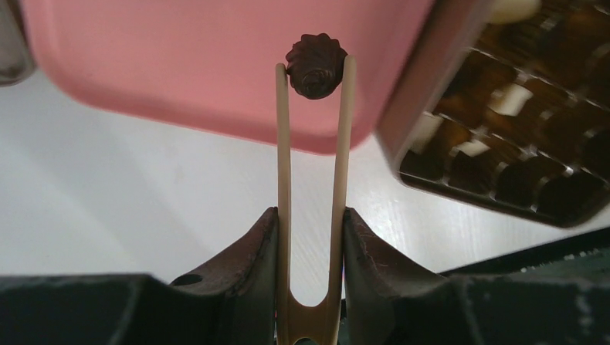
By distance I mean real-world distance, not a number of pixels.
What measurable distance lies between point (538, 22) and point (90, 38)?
0.266m

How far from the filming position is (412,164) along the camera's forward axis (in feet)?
0.756

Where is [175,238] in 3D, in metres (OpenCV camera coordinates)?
(-0.123, 0.063, 0.318)

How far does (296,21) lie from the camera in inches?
8.19

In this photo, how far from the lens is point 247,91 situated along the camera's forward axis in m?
0.234

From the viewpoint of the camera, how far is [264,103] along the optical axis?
0.787ft

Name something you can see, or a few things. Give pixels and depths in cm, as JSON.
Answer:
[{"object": "smooth pink tray", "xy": [178, 62], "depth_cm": 22.0}, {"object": "square tan tin", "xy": [418, 86], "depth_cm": 19.7}]

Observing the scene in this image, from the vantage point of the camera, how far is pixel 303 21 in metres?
0.209

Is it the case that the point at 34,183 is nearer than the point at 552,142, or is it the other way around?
the point at 552,142

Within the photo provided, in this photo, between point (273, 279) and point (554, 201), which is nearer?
point (273, 279)

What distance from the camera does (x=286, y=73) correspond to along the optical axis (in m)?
0.124

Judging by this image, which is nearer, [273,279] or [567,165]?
[273,279]

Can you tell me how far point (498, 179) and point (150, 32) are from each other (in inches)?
10.17

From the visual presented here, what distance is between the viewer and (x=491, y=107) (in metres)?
0.209

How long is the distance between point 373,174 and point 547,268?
0.274 meters

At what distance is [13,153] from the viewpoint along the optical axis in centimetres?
25.3

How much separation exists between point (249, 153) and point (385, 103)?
0.368 ft

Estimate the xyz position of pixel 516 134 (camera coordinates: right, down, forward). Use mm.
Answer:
(143, -26, 219)
